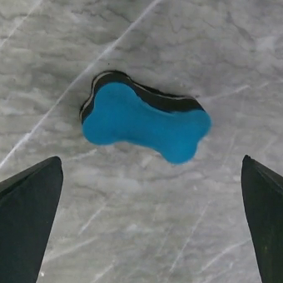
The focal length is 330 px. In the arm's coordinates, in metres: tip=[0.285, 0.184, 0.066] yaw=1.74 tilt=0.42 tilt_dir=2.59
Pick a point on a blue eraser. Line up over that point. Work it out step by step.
Blue eraser: at (145, 123)
Spot straight below the gripper: (133, 126)
Error right in the picture ≈ 0.006 m
Error up in the picture ≈ 0.001 m
Picture right, in the arm's axes = (cos(yaw), sin(yaw)) = (cos(1.74), sin(1.74)) = (-0.168, 0.986)
Picture up, in the arm's axes = (-sin(yaw), cos(yaw)) = (-0.986, -0.168)
Move = error right × picture right + error up × picture up = 0.006 × (-0.168, 0.986) + 0.001 × (-0.986, -0.168) = (-0.002, 0.006) m
Target = tip + move = (0.285, 0.184) + (-0.002, 0.006) = (0.283, 0.190) m
Distance to move = √((-0.002)² + 0.006²) = 0.006 m
Lined up to begin with (within 0.02 m)? 0.006 < 0.02, so yes
